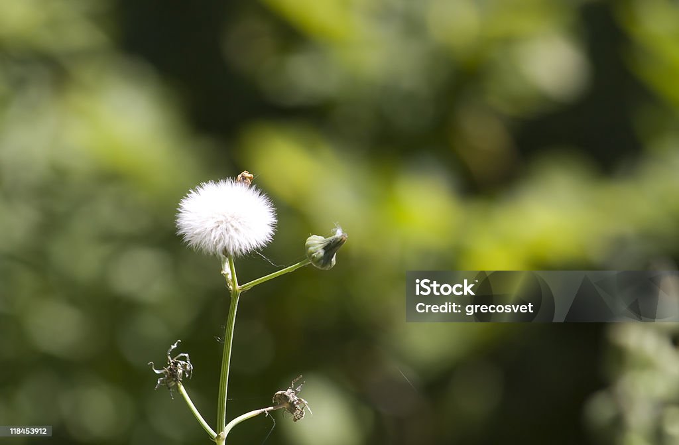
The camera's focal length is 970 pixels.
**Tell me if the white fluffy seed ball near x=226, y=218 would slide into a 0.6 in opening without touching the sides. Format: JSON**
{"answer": false}

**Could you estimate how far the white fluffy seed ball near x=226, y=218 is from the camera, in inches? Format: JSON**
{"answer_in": 12.8}

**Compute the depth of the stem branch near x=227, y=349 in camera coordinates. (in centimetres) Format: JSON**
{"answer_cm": 29.0}

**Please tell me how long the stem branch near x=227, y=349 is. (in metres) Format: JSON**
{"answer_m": 0.053}

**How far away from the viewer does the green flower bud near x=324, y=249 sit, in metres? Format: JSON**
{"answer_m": 0.306}

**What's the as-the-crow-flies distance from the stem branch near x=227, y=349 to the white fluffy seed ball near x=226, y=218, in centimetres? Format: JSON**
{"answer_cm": 5.2}

